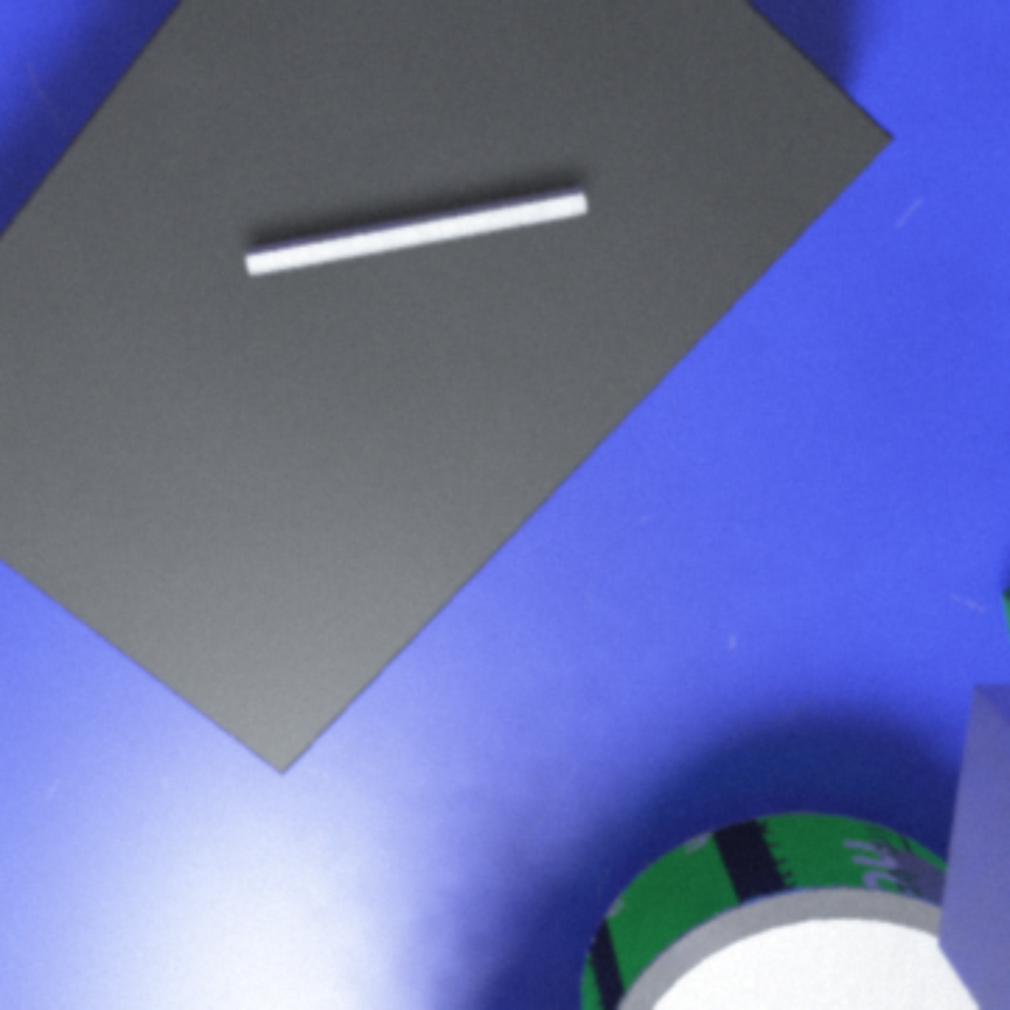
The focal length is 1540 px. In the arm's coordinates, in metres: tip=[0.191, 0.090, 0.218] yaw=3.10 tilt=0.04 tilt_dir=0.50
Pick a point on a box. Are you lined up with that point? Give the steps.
Box: at (366, 382)
Going straight down, the gripper lands at: (342, 365)
Offset right in the image ≈ 0.004 m
Offset up in the image ≈ -0.004 m
Image right, in the arm's axes = (cos(yaw), sin(yaw)) = (cos(3.10), sin(3.10)) = (-0.999, 0.042)
Image up, in the arm's axes = (-sin(yaw), cos(yaw)) = (-0.042, -0.999)
Move = offset right · image right + offset up · image up = 0.004 · (-0.999, 0.042) + (-0.004) · (-0.042, -0.999) = (-0.004, 0.004) m
Goal = tip + move = (0.191, 0.090) + (-0.004, 0.004) = (0.187, 0.094) m
Length of the move = √((-0.004)² + 0.004²) = 0.006 m
Lined up (within 0.02 m)? 0.006 < 0.02, so yes
